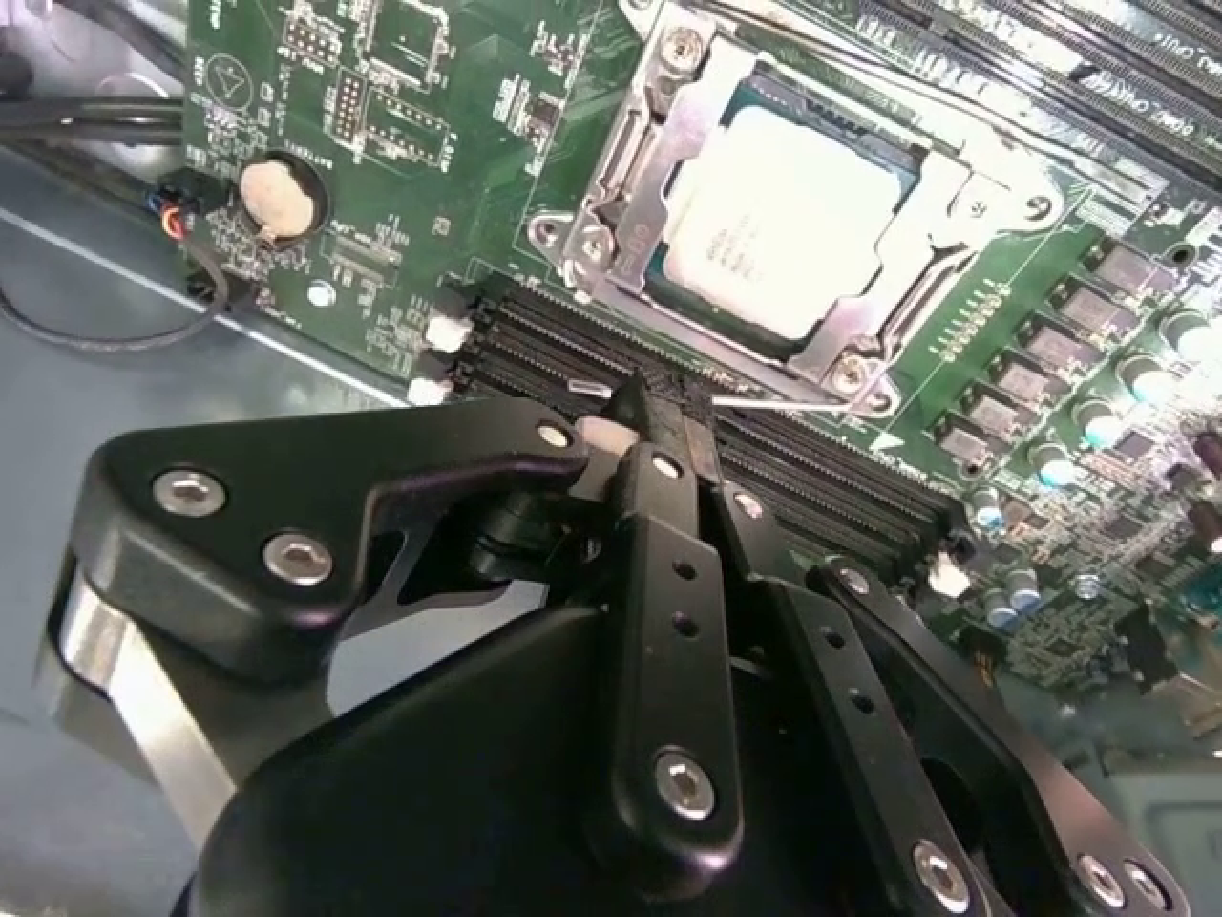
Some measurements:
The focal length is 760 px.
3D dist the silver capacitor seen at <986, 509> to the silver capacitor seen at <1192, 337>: 2.3 inches
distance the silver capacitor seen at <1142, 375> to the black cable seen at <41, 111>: 11.2 inches
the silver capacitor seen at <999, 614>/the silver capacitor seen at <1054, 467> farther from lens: the silver capacitor seen at <999, 614>
